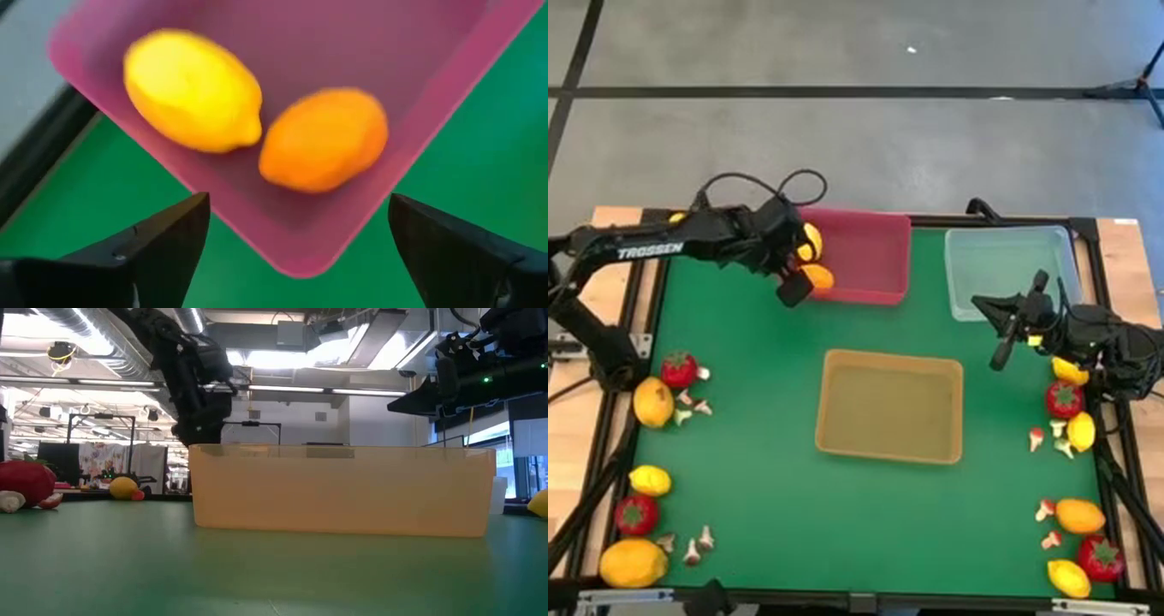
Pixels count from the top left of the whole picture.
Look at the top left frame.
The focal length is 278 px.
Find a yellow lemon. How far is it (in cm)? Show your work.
Location: (192, 90)
Edge pixels: (126, 51), (261, 131)
Size in pixels = √((261 - 126)² + (131 - 51)²) = 157 px
True size ≈ 9.1 cm
Depth = focal length · true size / size in pixels = 278 · 9.1 / 157 = 16.1 cm
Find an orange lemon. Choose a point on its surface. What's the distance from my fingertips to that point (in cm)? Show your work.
Where the fingertips would meet: pixel (301, 204), depth ≈ 11.0 cm
Orange lemon: pixel (323, 139), depth ≈ 15.3 cm
Ahead = object depth - fingertip depth = 15.3 - 11.0 = 4.3 cm
Right of the fingertips ≈ 1.6 cm
Down from the fingertips ≈ -2.8 cm
Straight-line distance = √(ahead² + right² + down²) = √(4.3² + 1.6² + (-2.8)²) = 5.4 cm
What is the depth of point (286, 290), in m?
0.20
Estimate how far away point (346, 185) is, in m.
0.19
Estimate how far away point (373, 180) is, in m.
0.17
